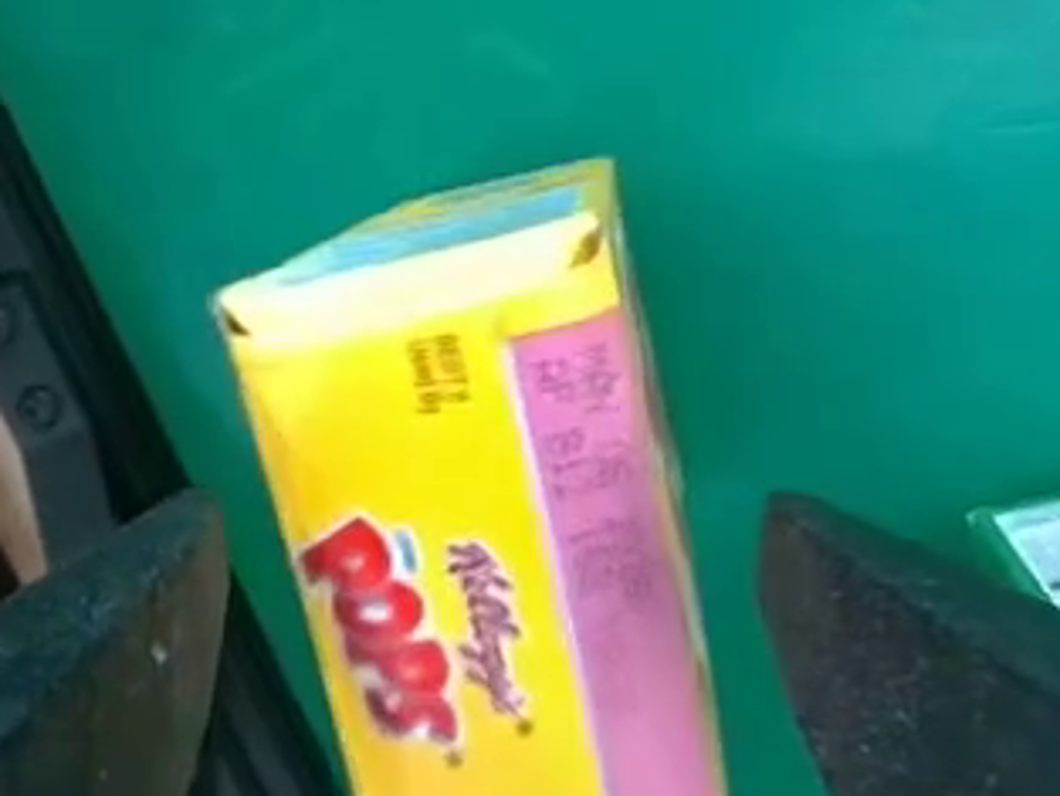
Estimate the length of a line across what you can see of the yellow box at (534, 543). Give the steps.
Real size ≈ 4.5 cm
Edges: (299, 592), (677, 515)
Apparent size = √((677 - 299)² + (592 - 515)²) = 386 px
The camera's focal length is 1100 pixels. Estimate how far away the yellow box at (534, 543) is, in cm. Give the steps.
Depth = focal length · real size / apparent size = 1100 · 4.5 / 386 = 12.8 cm
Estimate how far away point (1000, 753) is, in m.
0.070
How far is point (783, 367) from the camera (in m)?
0.232
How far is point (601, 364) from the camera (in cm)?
11.9
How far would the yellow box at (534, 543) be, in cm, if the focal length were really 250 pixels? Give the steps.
Depth = focal length · real size / apparent size = 250 · 4.5 / 386 = 2.9 cm
